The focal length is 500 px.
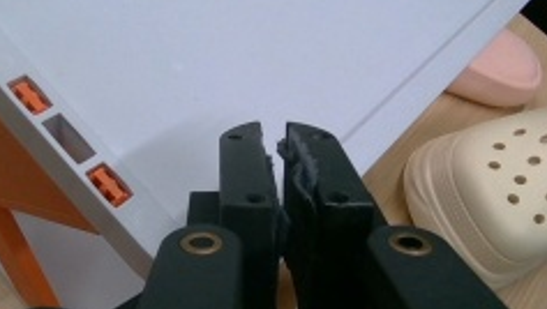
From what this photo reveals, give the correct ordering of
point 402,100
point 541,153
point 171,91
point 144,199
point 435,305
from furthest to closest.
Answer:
point 541,153 > point 402,100 > point 171,91 > point 144,199 > point 435,305

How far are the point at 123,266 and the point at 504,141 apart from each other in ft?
0.820

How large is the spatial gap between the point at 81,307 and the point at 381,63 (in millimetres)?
180

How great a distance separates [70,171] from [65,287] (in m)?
0.164

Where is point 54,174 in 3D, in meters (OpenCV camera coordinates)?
(-0.047, 0.004, 0.103)

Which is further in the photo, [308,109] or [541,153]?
[541,153]

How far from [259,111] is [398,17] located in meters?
0.078

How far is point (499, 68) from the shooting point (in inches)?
17.14

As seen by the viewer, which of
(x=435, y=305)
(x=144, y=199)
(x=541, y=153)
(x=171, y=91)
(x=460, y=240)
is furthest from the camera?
(x=541, y=153)

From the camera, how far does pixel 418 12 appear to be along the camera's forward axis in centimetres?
17.5

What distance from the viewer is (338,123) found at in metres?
0.136

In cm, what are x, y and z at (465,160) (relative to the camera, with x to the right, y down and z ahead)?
(11.7, 0.4, 32.1)

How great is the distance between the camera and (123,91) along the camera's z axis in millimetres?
115

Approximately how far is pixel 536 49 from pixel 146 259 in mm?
546

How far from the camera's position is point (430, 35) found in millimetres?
170

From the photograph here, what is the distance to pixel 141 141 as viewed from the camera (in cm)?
11.0

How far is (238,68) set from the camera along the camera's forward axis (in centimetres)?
13.3

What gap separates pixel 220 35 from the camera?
135 millimetres

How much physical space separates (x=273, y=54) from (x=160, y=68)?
0.033 m

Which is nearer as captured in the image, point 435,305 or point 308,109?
point 435,305

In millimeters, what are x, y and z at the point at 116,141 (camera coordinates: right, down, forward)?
(-35, -3, 108)

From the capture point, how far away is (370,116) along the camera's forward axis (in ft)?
0.458

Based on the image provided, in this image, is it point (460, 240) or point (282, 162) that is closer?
point (282, 162)
